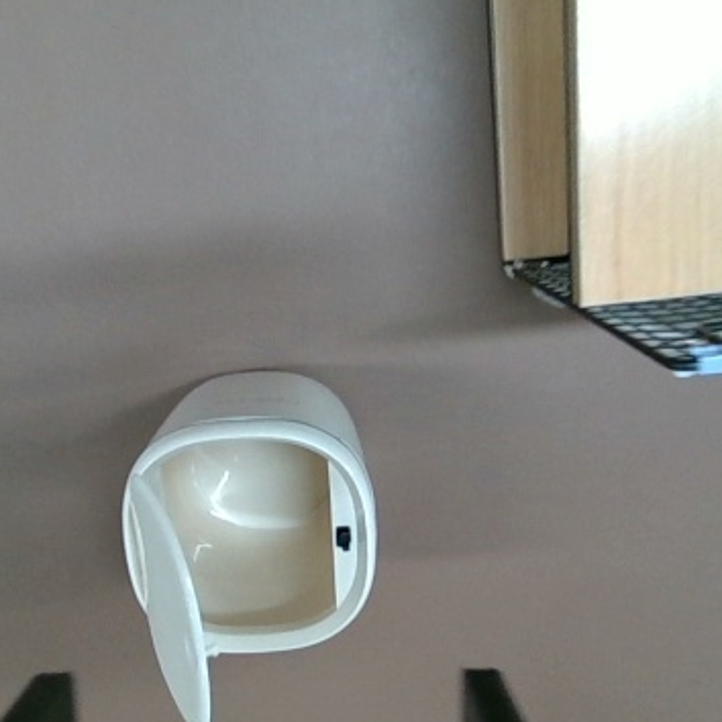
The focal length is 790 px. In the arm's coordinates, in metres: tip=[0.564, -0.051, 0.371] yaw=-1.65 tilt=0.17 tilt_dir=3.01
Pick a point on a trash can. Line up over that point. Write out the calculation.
Trash can: at (255, 527)
Where the gripper would land: (316, 315)
Gap right in the picture: about -0.046 m
Gap up in the picture: about -0.144 m
Picture right, in the arm's axes = (cos(yaw), sin(yaw)) = (cos(-1.65), sin(-1.65)) = (-0.079, -0.997)
Picture up, in the arm's axes = (-sin(yaw), cos(yaw)) = (0.997, -0.079)
Move = gap right * picture right + gap up * picture up = -0.046 * (-0.079, -0.997) + (-0.144) * (0.997, -0.079) = (-0.140, 0.057) m
New position = tip + move = (0.564, -0.051) + (-0.140, 0.057) = (0.424, 0.006) m
Length of the move = sqrt((-0.140)^2 + 0.057^2) = 0.151 m
Lined up before moving (within 0.02 m)? 0.151 >= 0.02, so no
